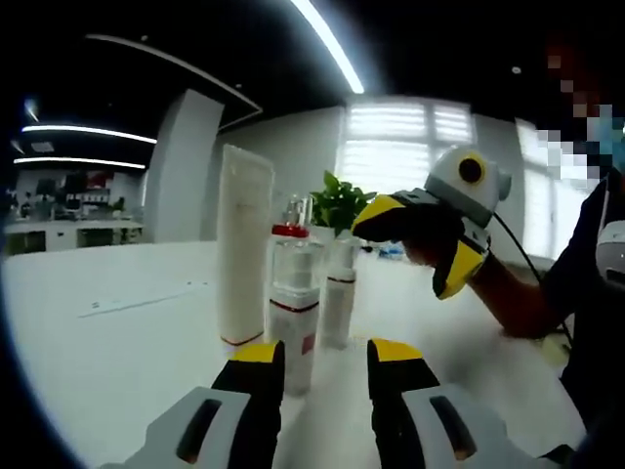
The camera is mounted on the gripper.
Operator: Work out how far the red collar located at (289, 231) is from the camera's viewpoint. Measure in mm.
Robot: Roughly 228 mm.
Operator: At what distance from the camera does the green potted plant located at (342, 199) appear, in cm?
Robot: Roughly 89.5 cm.
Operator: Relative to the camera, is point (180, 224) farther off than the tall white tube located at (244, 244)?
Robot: Yes.
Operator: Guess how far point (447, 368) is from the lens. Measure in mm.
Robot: Roughly 172 mm.
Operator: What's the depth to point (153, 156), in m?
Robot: Roughly 1.999 m.
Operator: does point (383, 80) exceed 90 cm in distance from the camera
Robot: Yes.
